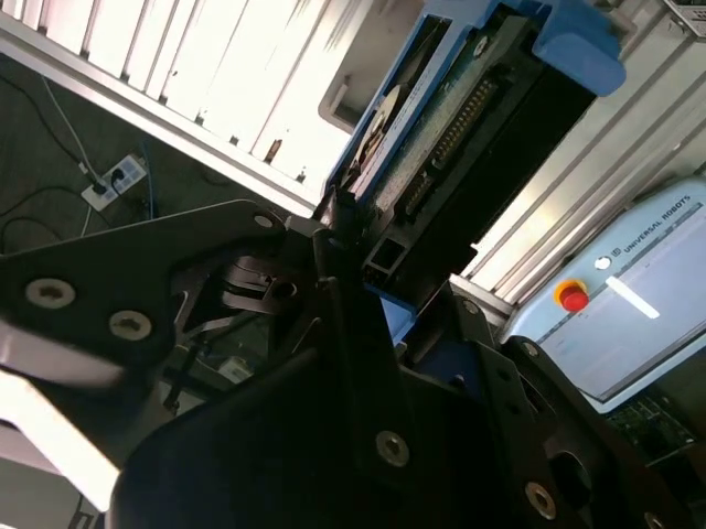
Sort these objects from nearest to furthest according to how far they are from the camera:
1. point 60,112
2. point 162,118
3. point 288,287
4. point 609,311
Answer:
point 288,287, point 162,118, point 609,311, point 60,112

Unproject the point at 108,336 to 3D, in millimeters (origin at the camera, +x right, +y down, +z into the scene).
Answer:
(-36, 11, 65)

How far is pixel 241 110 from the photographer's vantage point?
45.0 centimetres

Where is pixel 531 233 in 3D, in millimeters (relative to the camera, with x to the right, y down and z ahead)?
(212, -35, 514)

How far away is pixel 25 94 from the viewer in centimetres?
124.3

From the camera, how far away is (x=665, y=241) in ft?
1.567

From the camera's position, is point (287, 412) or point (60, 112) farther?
point (60, 112)

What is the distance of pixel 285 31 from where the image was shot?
0.410 m

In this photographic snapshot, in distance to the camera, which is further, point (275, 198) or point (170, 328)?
point (275, 198)

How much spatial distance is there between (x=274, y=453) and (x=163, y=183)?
1452mm

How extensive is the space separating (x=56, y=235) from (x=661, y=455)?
255.6cm

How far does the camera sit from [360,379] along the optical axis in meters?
0.074

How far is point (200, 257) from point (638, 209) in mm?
502

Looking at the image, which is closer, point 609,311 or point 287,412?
point 287,412

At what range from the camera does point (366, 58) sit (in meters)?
0.412

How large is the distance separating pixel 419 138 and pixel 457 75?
1.8 centimetres

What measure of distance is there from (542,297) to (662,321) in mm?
160

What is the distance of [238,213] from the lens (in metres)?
0.107

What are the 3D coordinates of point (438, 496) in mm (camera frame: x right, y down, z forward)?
(13, 36, 67)

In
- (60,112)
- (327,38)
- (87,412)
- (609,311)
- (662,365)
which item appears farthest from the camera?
(60,112)

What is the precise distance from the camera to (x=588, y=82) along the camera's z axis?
0.296 ft

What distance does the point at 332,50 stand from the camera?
1.368ft

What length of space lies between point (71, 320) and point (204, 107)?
1.424ft
